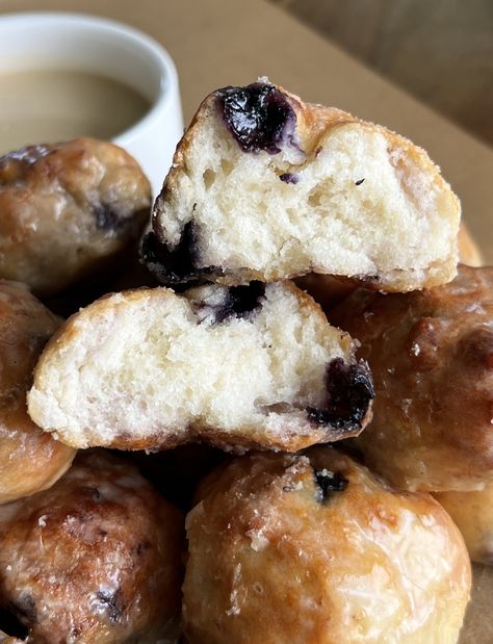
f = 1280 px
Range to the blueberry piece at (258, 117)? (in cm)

18.6 centimeters

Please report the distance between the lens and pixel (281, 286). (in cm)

19.8 centimeters

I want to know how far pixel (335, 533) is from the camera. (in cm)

18.8 centimeters

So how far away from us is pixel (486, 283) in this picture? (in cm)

20.2 centimeters

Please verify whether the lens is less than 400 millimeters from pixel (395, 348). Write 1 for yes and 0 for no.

1

